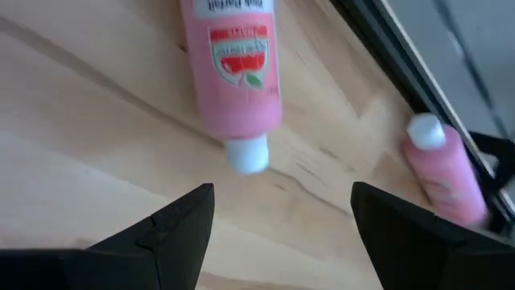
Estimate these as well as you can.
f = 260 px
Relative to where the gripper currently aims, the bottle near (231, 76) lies 2 cm left and 4 cm up.
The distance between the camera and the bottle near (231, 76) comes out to 13 cm.
